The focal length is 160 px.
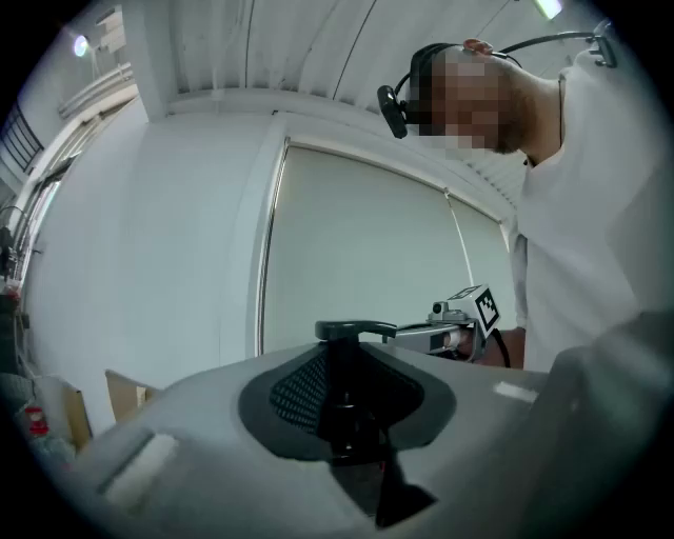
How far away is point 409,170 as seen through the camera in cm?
130.5

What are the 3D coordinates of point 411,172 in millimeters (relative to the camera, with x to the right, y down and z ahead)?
(706, -918, 1319)

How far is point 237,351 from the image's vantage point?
449 mm

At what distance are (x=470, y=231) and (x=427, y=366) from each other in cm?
210.7

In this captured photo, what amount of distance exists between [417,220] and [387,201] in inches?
12.21

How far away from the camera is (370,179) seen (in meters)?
1.177

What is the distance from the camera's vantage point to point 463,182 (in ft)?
4.853

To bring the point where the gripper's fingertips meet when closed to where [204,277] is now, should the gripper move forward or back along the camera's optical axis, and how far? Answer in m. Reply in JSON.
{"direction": "forward", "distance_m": 0.376}

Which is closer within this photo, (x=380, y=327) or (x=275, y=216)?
(x=380, y=327)

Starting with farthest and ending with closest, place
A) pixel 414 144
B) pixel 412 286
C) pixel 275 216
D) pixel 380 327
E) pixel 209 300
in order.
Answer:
pixel 414 144, pixel 412 286, pixel 275 216, pixel 209 300, pixel 380 327

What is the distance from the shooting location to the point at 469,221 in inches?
60.96

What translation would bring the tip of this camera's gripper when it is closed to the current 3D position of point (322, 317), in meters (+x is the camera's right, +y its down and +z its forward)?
(-0.084, 0.201, 0.669)

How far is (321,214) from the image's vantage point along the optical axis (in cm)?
94.9

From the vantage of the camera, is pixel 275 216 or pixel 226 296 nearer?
pixel 226 296

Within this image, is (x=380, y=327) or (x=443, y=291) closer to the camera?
(x=380, y=327)

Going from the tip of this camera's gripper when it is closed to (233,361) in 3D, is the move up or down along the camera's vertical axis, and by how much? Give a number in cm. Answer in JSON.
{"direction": "down", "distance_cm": 26.7}

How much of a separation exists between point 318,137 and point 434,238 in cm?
125.9

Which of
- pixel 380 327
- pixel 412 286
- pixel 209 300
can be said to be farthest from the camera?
pixel 412 286

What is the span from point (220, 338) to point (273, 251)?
48.6 cm

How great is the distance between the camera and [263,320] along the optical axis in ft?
2.258

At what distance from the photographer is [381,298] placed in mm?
911

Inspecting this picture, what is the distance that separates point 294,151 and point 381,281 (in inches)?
45.57

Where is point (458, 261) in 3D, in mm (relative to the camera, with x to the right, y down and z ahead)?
(1110, -51, 1259)

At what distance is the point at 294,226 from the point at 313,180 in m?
0.399

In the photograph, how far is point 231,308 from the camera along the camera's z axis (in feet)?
1.582

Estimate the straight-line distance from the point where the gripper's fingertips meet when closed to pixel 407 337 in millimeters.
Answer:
115

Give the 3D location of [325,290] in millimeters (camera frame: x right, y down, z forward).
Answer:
(-63, 120, 824)
